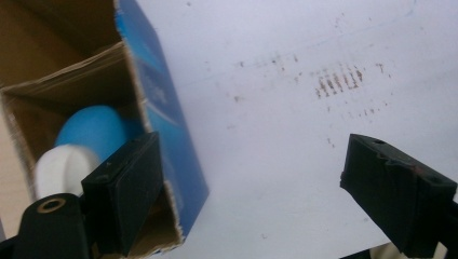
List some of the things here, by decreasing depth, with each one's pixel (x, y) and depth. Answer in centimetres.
1. blue cardboard box: [98, 52]; 33.1 cm
2. blue ball: [100, 130]; 17.3 cm
3. white plastic object: [62, 168]; 13.8 cm

